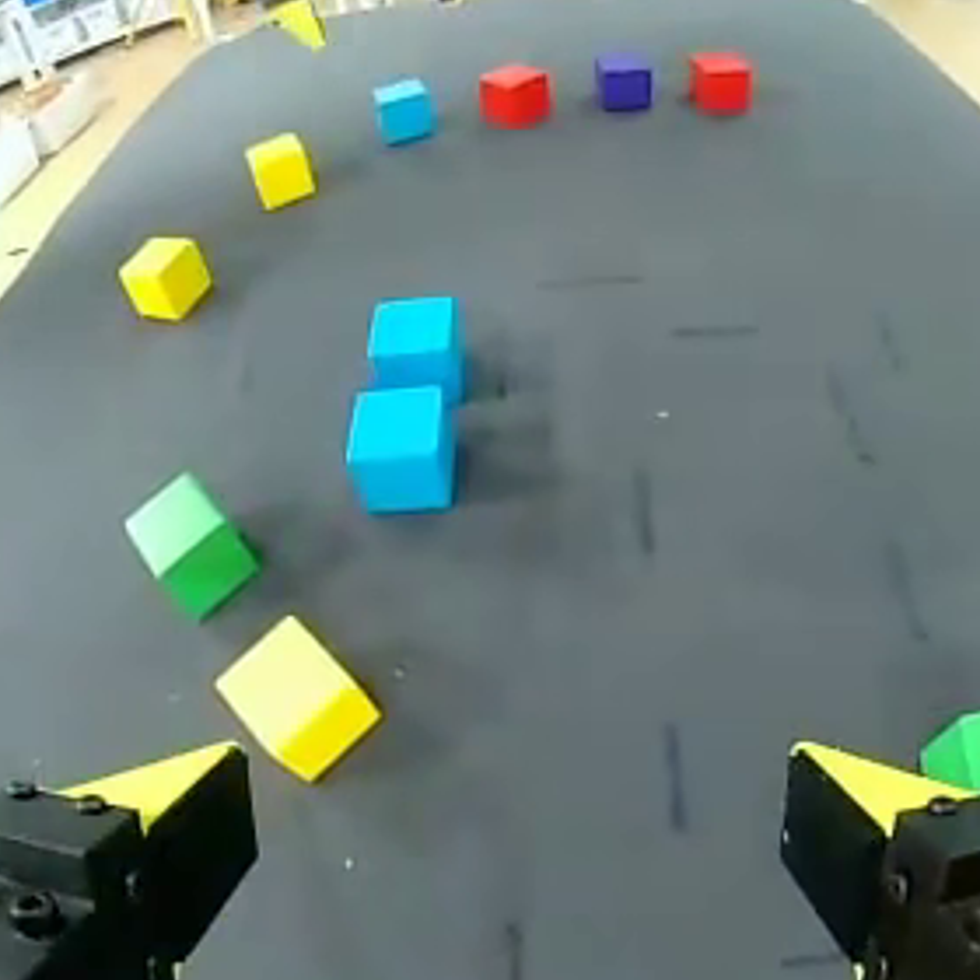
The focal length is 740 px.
### Between the yellow cube at (292, 694) and the image centre, which has the larger pixel x-coordinate, the object or the centre?
The centre

### Splitting the image with a vertical line between the yellow cube at (292, 694) and the red cube at (516, 92), is the yellow cube at (292, 694) in the right or left part?
Left

### Pulled directly away from the camera, would the green cube at (183, 537) lead the way ahead of the red cube at (516, 92)?
No

### Suppose a coordinate system puts the green cube at (183, 537) at a lower x than the blue cube at (400, 453). Toward which image side, left or right, does x increase?
Right

### Moving the center of a region of interest from the green cube at (183, 537) over to the blue cube at (400, 453), is the horizontal move to the left or right?
Right

### Compared with the red cube at (516, 92), does the green cube at (183, 537) have more room between it and the photo's bottom edge?
No

